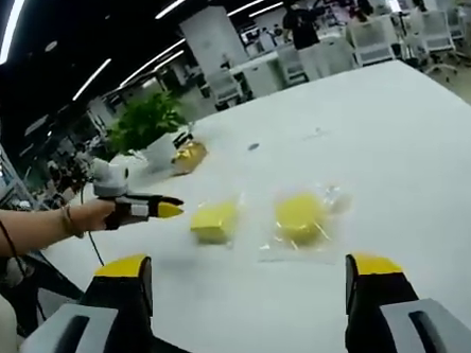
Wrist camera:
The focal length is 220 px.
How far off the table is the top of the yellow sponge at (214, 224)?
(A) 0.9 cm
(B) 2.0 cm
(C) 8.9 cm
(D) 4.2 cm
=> D
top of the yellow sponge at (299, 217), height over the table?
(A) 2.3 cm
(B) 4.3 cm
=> B
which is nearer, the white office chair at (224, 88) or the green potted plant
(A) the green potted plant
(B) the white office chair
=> A
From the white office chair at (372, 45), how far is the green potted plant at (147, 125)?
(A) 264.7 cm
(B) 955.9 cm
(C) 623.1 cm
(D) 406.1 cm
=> A
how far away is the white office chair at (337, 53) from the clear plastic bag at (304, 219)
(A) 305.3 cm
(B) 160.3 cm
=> A
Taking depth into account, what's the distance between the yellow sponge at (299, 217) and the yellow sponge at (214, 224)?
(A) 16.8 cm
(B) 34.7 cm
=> A
